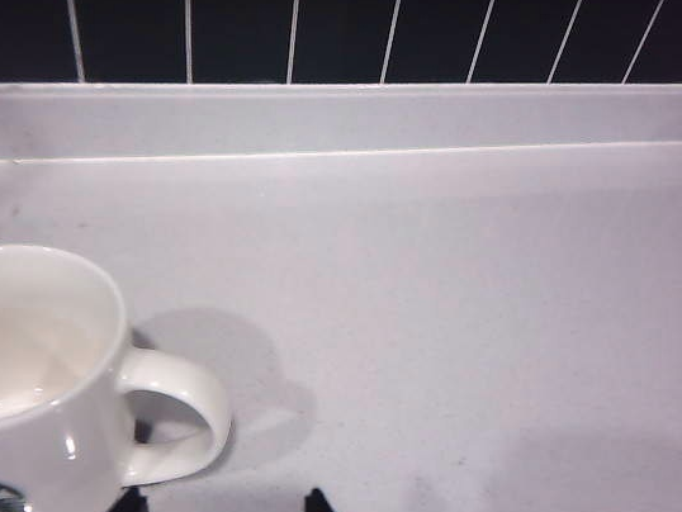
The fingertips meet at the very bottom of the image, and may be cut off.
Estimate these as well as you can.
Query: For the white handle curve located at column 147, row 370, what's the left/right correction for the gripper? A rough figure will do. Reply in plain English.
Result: Roughly 41 millimetres left for the white handle curve located at column 147, row 370.
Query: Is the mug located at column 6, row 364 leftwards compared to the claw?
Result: Yes
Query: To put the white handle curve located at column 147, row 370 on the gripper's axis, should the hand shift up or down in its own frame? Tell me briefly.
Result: It's down.
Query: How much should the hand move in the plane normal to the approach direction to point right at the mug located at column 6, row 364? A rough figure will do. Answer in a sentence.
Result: It's 113 millimetres left and 77 millimetres down in the gripper's frame.
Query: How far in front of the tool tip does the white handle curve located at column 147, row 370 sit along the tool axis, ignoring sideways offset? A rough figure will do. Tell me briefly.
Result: Approx. 95 millimetres.
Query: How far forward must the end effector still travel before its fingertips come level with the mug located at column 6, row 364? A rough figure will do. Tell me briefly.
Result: About 130 millimetres, forward only.
